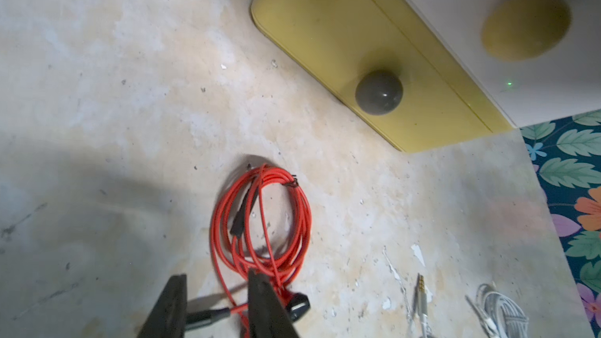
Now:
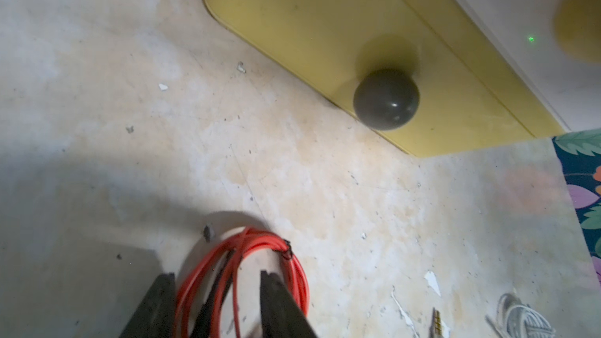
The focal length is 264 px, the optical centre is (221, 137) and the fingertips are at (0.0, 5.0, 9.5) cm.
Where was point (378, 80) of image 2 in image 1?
[373, 77]
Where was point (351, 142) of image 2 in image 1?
[353, 131]
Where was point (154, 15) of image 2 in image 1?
[219, 20]
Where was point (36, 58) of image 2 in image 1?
[151, 36]
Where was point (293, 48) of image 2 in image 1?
[312, 52]
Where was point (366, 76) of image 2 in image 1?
[365, 75]
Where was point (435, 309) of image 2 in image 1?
[420, 274]
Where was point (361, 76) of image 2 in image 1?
[361, 76]
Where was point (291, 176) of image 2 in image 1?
[308, 145]
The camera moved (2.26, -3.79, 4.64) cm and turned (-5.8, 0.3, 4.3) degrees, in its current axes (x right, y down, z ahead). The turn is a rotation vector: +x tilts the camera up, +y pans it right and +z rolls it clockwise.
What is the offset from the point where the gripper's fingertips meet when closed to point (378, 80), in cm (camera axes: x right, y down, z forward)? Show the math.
Same point in image 1: (373, 77)
Lens distortion: small
Corrected for the turn = (373, 77) rotated by (5.8, -0.3, -4.3) degrees = (370, 37)
Parallax in y = 37 − 80 = -43 px
Pixels from centre = 37 − 137 = -100 px
Depth = (focal length × move down − pixels from centre × move ahead) / parallax = (264 × (-3.79) − (-100) × 4.64) / (-43) = (-1000.56 − (-464)) / (-43) = -536.56 / (-43) = 12.5 cm
Right of the camera ≈ 7.4 cm
Down from the camera ≈ -2.5 cm
From the fingertips = (right, down, depth) − fingertips = (7.4, -2.5, 12.5) − (0.0, 5.0, 9.5) = (7.4, -7.5, 3.0) cm
Between the fingers? no
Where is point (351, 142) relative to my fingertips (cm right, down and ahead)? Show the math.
Same point in image 1: (353, 131)
Lens distortion: small
Corrected for the turn = (353, 131) rotated by (5.8, -0.3, -4.3) degrees = (351, 94)
Parallax in y = 94 − 142 = -48 px
Pixels from centre = 94 − 137 = -43 px
Depth = (focal length × move down − pixels from centre × move ahead) / parallax = (264 × (-3.79) − (-43) × 4.64) / (-48) = (-1000.56 − (-199.52)) / (-48) = -801.04 / (-48) = 16.7 cm
Right of the camera = (x − centre x) × depth / focal length = (351 − 221) × 16.7 / 264 = 8.2 cm
Down from the camera = (y − centre y) × depth / focal length = (142 − 137) × 16.7 / 264 = 0.3 cm
From the fingertips = (right, down, depth) − fingertips = (8.2, 0.3, 16.7) − (0.0, 5.0, 9.5) = (8.2, -4.7, 7.2) cm
Between the fingers? no
